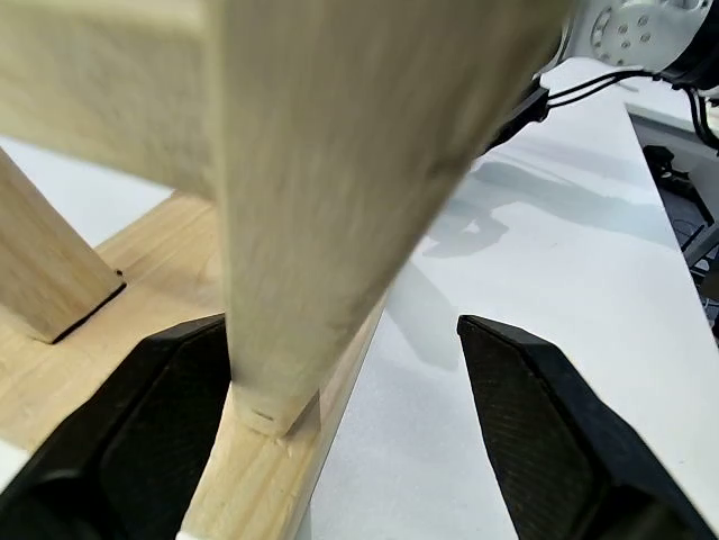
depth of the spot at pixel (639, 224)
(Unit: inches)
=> about 12.3 inches
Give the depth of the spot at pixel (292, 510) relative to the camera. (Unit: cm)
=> about 12.1 centimeters
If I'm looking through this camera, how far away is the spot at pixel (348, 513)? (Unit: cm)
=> about 12.6 centimeters
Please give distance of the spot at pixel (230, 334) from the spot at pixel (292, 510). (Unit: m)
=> about 0.083 meters
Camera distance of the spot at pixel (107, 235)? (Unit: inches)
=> about 7.8 inches
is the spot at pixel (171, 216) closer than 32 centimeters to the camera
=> yes
